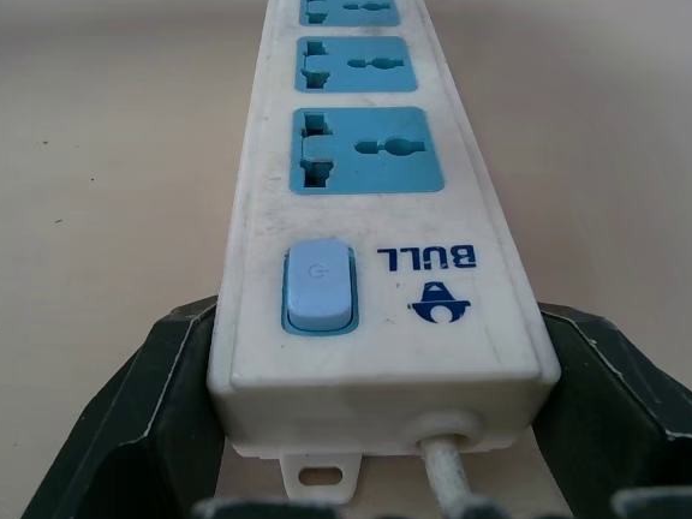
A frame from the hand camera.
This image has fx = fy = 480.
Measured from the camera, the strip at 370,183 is 0.096 m away.
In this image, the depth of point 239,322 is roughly 0.074 m.
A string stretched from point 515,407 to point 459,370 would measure 0.014 m.
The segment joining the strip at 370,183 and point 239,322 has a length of 0.040 m.
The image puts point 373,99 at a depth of 0.117 m.
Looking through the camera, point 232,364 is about 0.069 m away.
